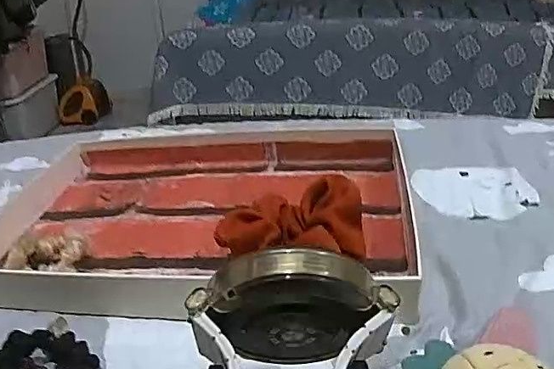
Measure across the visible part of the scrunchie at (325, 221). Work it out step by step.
True size: about 8.4 cm
Edges: (230, 212), (361, 218)
Apparent size = sqrt((361 - 230)^2 + (218 - 212)^2) = 131 px
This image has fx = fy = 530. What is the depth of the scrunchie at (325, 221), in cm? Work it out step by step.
Depth = focal length * true size / apparent size = 530 * 8.4 / 131 = 34.0 cm
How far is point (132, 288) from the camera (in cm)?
30.9
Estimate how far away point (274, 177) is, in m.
0.477
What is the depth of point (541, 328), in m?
0.280
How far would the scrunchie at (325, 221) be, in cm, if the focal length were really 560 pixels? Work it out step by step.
Depth = focal length * true size / apparent size = 560 * 8.4 / 131 = 35.9 cm
